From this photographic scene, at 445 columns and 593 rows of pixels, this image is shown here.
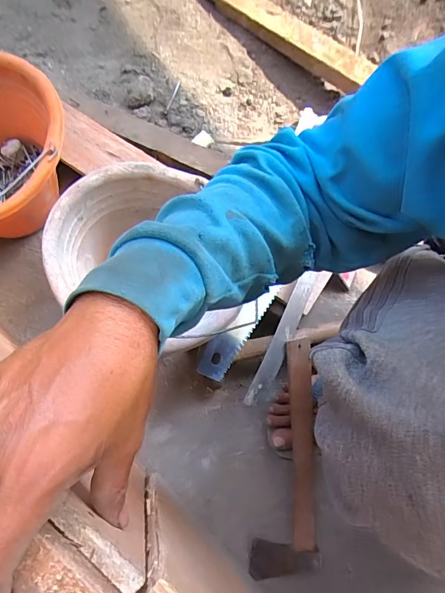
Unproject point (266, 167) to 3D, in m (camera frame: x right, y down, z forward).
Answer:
(0.029, -0.090, 0.295)

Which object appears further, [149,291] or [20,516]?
[149,291]

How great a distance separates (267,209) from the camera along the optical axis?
0.941 ft

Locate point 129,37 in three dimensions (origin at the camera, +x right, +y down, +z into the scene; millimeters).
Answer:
(-183, -492, 777)

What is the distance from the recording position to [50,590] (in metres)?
0.158

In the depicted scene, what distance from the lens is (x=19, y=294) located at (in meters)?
0.611

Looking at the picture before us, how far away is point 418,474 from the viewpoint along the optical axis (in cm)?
17.8

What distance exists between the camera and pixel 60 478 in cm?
15.4

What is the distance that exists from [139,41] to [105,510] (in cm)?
83.9

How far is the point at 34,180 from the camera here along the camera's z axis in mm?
495

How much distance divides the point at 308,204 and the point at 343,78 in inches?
22.27

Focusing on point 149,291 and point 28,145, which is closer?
point 149,291

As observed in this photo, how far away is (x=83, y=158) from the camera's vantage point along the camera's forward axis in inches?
25.52

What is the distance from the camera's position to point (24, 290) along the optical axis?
0.614 metres

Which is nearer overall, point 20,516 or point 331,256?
point 20,516

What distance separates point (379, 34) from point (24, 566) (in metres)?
0.977

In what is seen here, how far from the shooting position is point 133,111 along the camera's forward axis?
73.6 centimetres

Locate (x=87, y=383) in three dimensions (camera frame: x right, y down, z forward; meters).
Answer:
(-0.062, 0.040, 0.170)

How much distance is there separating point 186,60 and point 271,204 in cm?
63.9

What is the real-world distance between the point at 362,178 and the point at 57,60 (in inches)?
28.81

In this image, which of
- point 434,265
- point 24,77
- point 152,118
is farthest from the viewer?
point 152,118

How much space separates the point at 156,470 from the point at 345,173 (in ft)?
1.556

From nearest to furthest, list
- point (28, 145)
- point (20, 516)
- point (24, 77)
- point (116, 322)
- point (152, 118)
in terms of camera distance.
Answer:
point (20, 516), point (116, 322), point (24, 77), point (28, 145), point (152, 118)
